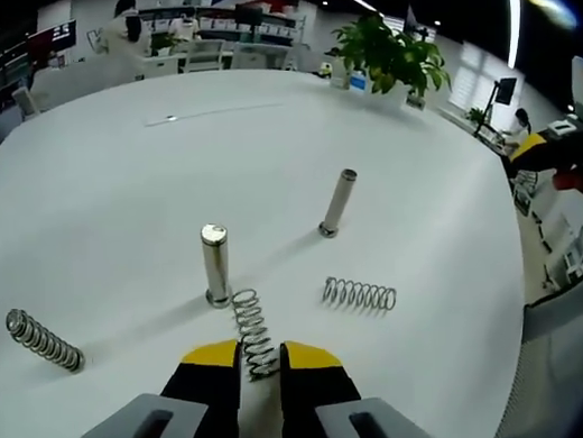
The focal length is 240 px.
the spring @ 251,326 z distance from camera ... 126 millimetres
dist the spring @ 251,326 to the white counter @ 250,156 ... 204 millimetres
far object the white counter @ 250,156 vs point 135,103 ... point 135,103
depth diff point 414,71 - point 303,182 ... 302 millimetres
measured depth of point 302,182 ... 251 millimetres
